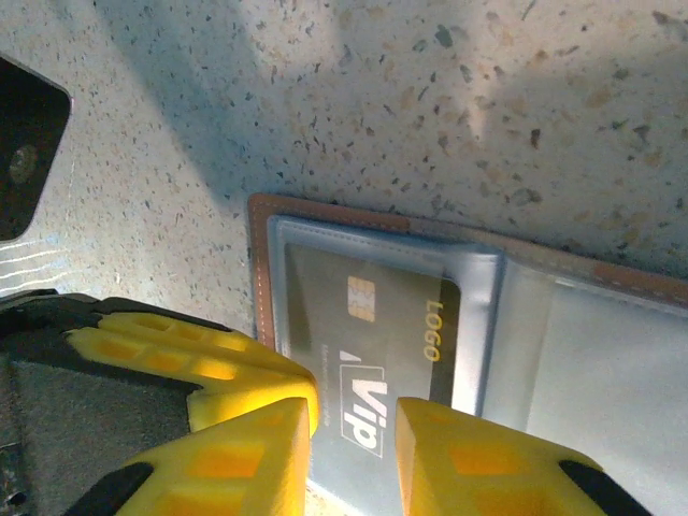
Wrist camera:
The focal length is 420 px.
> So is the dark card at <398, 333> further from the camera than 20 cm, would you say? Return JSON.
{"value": false}
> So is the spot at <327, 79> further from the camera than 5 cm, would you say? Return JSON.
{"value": true}
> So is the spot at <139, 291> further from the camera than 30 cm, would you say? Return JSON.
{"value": false}
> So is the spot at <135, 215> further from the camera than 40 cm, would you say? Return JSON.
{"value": false}
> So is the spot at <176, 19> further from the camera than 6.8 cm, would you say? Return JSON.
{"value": true}
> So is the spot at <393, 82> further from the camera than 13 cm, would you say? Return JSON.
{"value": false}
